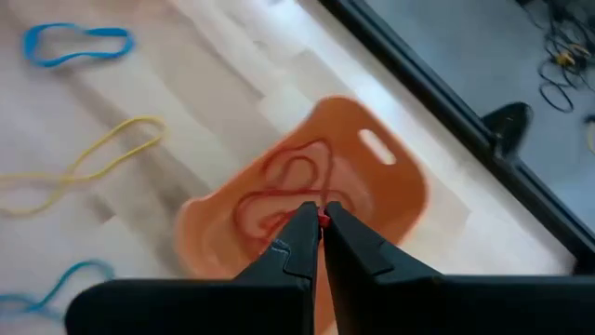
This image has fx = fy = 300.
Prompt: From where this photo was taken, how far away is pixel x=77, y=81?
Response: 22.6 cm

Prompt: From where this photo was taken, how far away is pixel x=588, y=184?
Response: 162.7 cm

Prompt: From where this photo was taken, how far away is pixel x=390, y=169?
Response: 22.8 cm

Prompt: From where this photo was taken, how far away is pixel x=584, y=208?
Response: 156.2 cm

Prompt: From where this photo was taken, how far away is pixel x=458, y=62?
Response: 166.1 cm

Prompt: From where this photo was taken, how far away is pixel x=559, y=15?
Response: 210.0 cm

